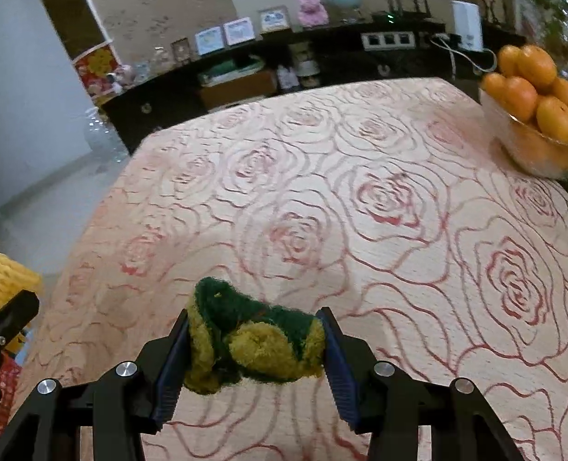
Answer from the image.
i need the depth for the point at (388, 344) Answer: 16.0cm.
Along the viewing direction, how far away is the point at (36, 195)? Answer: 189.5cm.
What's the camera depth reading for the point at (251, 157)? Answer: 35.5cm.
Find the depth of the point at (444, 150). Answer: 28.4cm.
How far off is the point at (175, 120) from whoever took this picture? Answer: 125.1cm.
